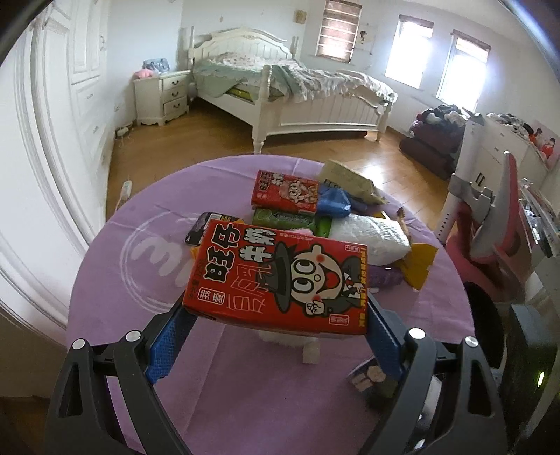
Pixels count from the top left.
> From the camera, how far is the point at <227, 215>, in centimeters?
Roughly 28.8 cm
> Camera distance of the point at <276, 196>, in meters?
Roughly 0.277 m
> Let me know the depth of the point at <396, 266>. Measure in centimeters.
Roughly 25.2 cm
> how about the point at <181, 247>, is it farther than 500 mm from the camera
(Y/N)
N
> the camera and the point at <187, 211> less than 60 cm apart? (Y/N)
Y
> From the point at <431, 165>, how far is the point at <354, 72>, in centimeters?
Roughly 140.8 cm
